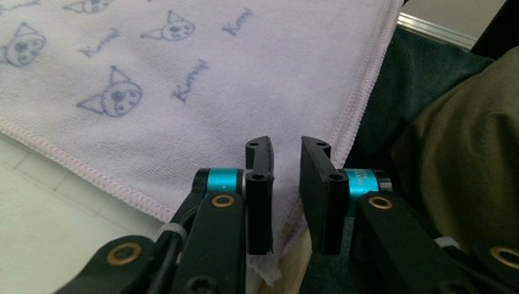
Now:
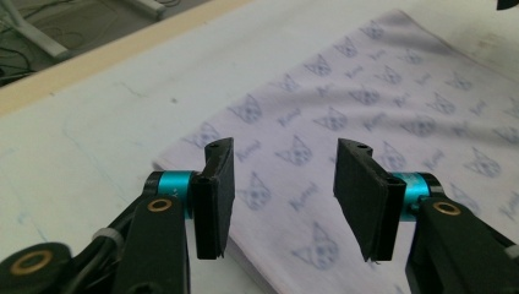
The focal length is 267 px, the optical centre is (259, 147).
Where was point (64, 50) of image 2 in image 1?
out of view
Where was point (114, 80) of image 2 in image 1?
out of view
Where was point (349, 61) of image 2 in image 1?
out of view
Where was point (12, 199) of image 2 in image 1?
out of view
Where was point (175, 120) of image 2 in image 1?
out of view
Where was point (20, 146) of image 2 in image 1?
out of view
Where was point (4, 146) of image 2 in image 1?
out of view
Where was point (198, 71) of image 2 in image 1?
out of view
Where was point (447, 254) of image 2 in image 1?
on the gripper
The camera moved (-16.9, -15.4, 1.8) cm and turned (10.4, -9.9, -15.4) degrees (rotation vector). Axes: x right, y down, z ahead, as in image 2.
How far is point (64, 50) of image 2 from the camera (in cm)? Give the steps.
Match in image 1: out of view, so can't triangulate
Estimated depth ≈ 121.0 cm
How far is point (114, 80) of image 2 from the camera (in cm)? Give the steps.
Match in image 1: out of view, so can't triangulate
Estimated depth ≈ 28.3 cm
